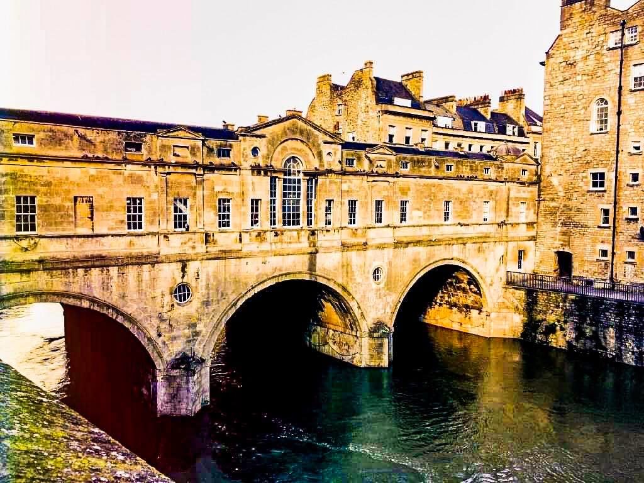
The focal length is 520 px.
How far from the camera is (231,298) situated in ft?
70.6

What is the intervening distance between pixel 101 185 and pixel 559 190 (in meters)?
27.4

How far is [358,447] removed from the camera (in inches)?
748

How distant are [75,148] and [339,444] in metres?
14.1

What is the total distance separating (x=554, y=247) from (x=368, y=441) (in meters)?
20.6

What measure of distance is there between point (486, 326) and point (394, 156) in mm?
12927

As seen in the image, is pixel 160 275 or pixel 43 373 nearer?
pixel 160 275

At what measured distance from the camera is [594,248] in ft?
103

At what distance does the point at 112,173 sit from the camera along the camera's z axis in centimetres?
1839

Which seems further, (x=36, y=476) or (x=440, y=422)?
(x=440, y=422)

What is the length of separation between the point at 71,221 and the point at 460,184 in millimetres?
21123

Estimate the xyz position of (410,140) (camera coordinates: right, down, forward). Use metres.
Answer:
(7.08, -8.09, 41.34)

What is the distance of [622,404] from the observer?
22.5 m

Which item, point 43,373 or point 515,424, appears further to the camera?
point 43,373

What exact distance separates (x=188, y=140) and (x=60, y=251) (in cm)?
616

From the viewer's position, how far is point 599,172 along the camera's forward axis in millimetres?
30953

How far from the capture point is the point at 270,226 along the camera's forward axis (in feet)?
74.9

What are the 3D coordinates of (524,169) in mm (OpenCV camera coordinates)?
(13175, -4678, 33500)

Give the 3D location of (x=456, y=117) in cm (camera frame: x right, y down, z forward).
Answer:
(1212, -1111, 4634)

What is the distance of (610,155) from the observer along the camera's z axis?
30297 millimetres

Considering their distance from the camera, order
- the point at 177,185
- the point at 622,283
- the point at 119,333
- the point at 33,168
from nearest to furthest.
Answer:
1. the point at 33,168
2. the point at 177,185
3. the point at 119,333
4. the point at 622,283

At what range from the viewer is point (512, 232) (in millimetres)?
33031

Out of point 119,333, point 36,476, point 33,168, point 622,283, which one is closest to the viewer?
point 36,476
